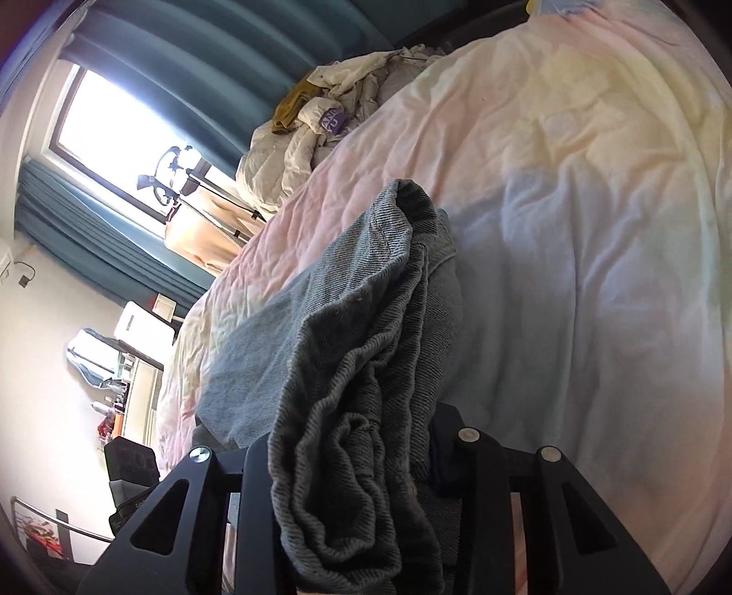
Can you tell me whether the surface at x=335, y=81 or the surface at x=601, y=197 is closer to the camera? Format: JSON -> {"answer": "surface at x=601, y=197"}
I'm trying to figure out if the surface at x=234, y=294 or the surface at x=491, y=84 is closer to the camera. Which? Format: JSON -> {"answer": "surface at x=491, y=84"}
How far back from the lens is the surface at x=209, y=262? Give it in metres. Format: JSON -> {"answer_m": 1.259}
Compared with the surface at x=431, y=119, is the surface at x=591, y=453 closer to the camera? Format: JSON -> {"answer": true}
